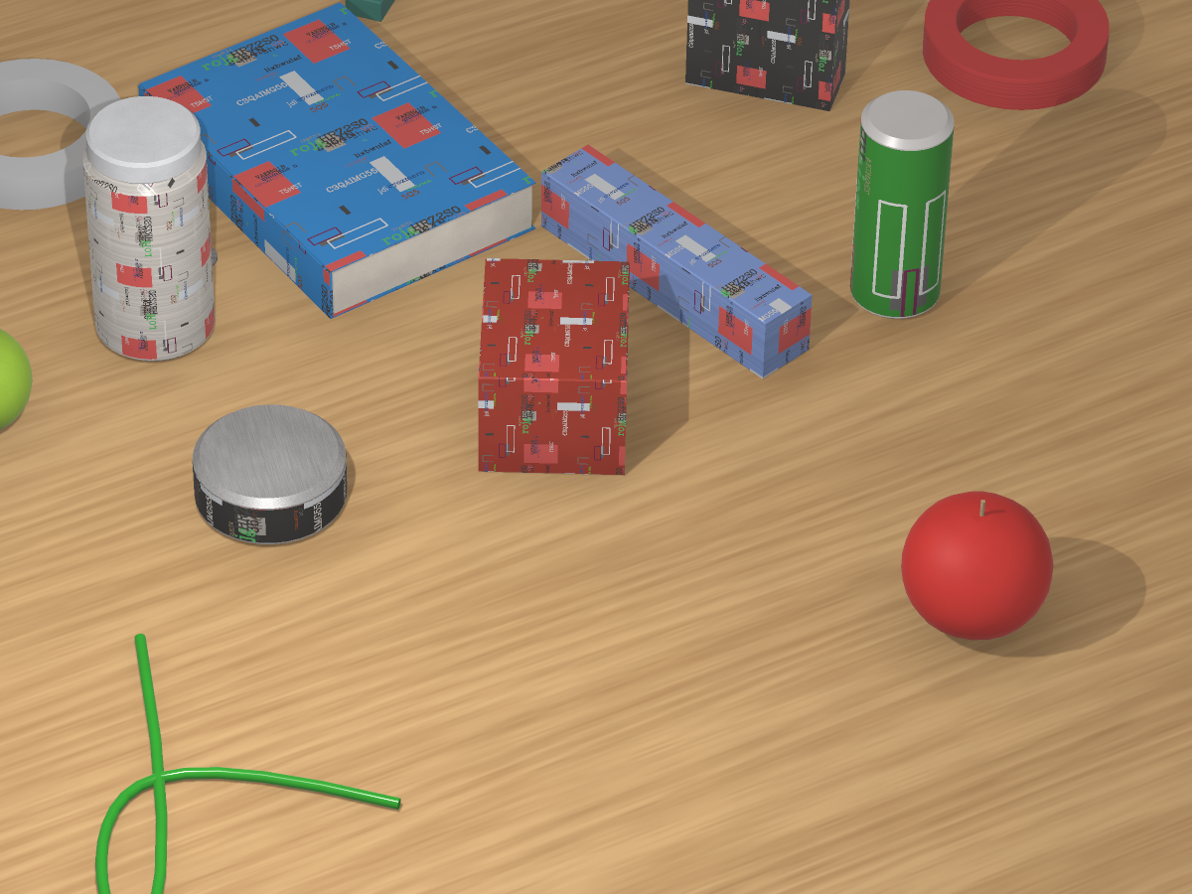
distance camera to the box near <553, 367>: 2.6 meters
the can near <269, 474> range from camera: 2.6 meters
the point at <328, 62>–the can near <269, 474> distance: 0.4 meters
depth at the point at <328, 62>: 2.9 meters
